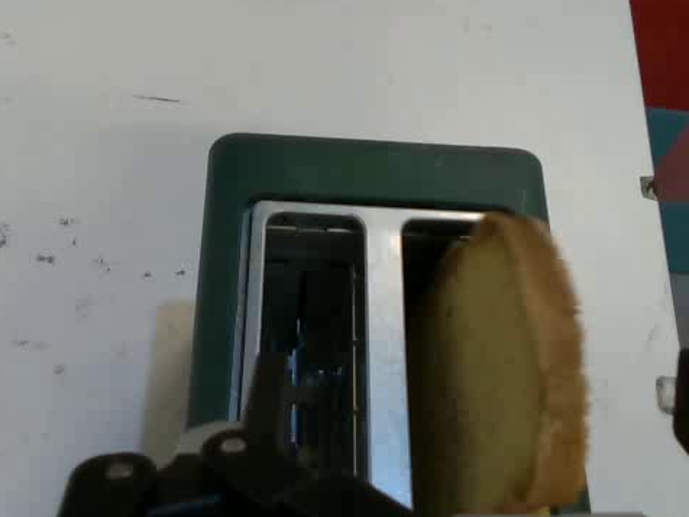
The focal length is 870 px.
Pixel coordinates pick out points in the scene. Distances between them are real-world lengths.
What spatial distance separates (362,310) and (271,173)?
0.060 m

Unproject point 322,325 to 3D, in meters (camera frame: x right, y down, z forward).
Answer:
(-0.010, 0.028, 0.375)

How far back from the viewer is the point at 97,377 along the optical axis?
1.429 feet

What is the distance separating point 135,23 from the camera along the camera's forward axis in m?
0.547

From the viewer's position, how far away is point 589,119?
54.7 cm

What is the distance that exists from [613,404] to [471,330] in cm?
20.5

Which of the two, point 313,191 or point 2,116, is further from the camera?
point 2,116

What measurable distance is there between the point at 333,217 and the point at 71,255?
0.211 meters

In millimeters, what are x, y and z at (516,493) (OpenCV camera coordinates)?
(46, 62, 239)

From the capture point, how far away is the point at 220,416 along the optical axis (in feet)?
0.907

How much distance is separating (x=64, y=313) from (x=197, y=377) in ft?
0.625

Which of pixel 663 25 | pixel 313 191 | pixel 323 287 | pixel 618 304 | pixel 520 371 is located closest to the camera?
pixel 520 371

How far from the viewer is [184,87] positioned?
1.729 ft

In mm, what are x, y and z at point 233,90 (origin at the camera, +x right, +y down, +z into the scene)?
(-68, -103, 530)

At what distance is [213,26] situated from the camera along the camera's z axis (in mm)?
552

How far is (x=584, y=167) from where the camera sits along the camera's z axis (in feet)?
1.734

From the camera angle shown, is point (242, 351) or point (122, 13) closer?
point (242, 351)

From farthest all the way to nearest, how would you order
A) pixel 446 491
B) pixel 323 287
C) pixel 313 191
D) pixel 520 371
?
pixel 323 287, pixel 313 191, pixel 446 491, pixel 520 371

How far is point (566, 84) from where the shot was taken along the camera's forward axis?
1.832 ft

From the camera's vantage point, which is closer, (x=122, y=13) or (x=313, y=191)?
(x=313, y=191)

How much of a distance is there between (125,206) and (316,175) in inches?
8.00

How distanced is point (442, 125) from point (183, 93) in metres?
0.159

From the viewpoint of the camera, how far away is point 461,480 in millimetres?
277
